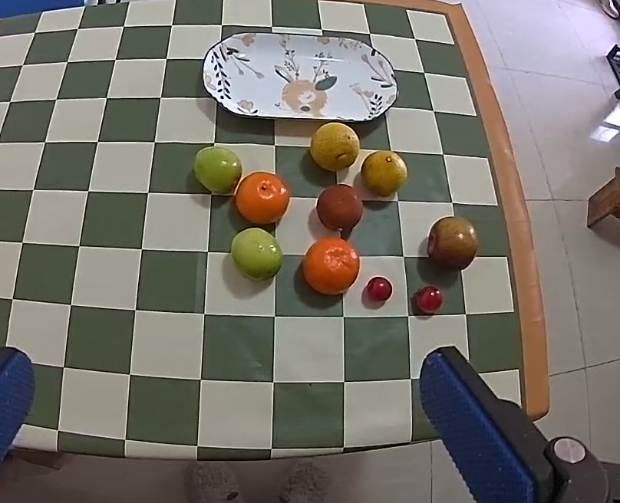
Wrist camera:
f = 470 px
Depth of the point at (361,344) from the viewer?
Approx. 53.6 cm

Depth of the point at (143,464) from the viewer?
Approx. 105.3 cm

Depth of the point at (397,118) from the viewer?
Approx. 65.1 cm

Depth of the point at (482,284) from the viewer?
Approx. 58.5 cm

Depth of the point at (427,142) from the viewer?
Approx. 64.5 cm

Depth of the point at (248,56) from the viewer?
Approx. 64.0 cm

